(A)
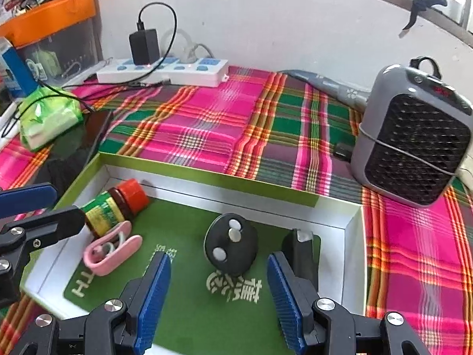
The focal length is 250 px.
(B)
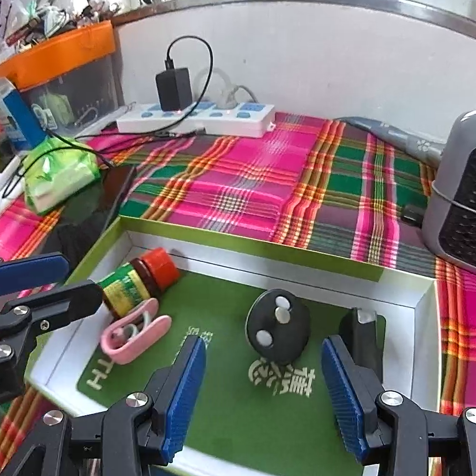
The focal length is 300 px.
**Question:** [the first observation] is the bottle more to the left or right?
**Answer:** left

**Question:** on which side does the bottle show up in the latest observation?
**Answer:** left

